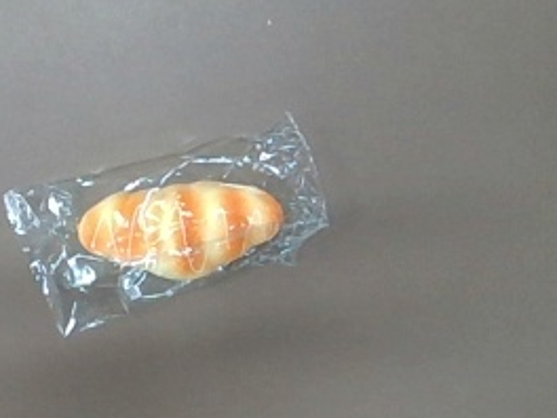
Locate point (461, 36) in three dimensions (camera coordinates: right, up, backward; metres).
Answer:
(0.116, 0.112, -0.562)

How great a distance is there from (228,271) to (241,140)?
0.289ft

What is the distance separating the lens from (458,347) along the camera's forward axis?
23.28 inches

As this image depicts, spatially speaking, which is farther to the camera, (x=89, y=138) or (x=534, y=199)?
(x=534, y=199)

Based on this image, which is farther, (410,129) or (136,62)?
(410,129)

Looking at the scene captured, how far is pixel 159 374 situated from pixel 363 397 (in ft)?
0.47

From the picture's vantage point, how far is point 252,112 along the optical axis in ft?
1.79

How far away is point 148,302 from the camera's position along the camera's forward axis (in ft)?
1.80

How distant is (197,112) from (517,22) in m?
0.22

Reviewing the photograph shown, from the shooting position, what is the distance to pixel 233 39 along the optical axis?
536 millimetres

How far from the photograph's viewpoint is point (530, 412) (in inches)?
23.87

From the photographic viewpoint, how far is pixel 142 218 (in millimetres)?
515

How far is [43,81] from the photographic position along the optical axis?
51.9 cm

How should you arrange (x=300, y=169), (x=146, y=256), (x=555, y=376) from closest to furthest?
(x=146, y=256) → (x=300, y=169) → (x=555, y=376)

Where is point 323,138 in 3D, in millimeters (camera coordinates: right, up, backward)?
(28, 47, -556)

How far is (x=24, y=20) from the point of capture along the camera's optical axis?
511 millimetres

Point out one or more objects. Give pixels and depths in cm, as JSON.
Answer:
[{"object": "wrapped bread roll", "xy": [174, 229], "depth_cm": 51.3}]
